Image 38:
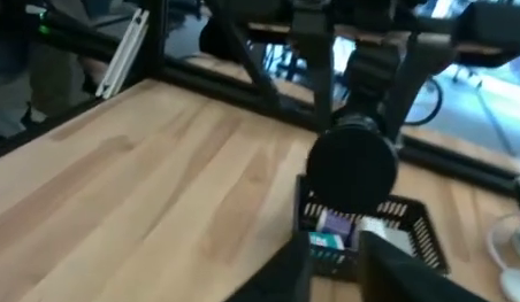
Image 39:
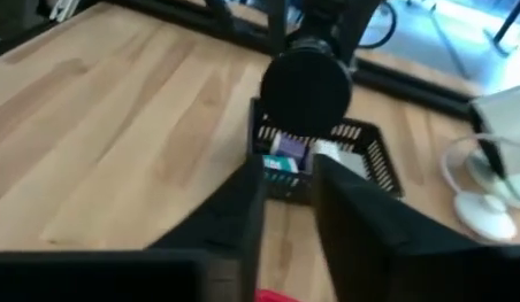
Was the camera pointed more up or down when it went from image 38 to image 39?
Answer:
Down.
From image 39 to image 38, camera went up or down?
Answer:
Up.
